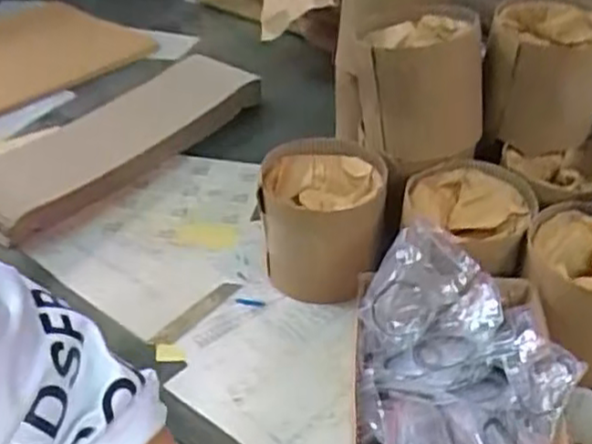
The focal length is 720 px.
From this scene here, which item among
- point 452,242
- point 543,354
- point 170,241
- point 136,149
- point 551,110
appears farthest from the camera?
point 136,149

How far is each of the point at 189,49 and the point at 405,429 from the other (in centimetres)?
73.6

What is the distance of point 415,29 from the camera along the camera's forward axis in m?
0.705

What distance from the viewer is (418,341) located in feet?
1.827

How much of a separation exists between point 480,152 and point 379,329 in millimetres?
255

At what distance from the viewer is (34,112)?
103.0 centimetres

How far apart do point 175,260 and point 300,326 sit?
6.42 inches

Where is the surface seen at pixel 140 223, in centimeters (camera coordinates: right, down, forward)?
(-16.7, 0.2, 78.8)

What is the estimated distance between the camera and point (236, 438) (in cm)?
58.0

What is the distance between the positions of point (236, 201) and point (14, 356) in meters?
0.581

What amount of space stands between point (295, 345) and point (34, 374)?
0.444 meters

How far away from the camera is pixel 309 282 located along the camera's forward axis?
0.716 meters

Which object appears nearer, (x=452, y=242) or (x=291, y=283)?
(x=452, y=242)

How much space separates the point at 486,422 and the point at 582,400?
0.480ft

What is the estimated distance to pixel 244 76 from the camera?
959mm

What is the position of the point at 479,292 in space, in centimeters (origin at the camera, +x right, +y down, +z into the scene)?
(14.6, 5.6, 57.0)

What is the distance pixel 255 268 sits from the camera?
734mm

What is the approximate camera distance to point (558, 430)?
481 mm

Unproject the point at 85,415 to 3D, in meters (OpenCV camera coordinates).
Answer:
(-0.072, 0.066, 0.249)

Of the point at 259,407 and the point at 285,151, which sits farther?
the point at 285,151

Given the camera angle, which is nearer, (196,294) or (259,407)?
(259,407)

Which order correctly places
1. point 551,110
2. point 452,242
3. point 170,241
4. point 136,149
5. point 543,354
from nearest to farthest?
1. point 543,354
2. point 452,242
3. point 551,110
4. point 170,241
5. point 136,149

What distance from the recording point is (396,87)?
714 millimetres
